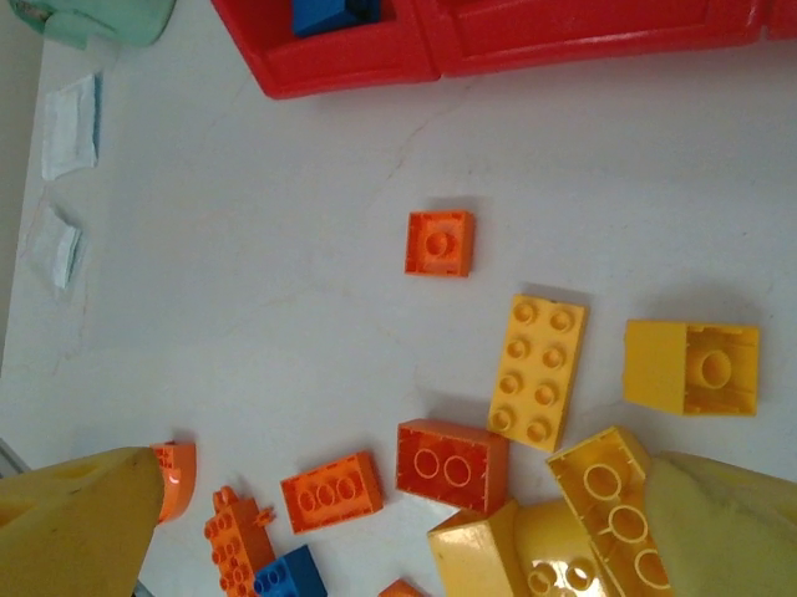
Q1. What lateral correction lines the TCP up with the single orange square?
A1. 1.8 centimeters to the right

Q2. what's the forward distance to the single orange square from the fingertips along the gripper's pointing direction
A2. approx. 16.0 centimeters

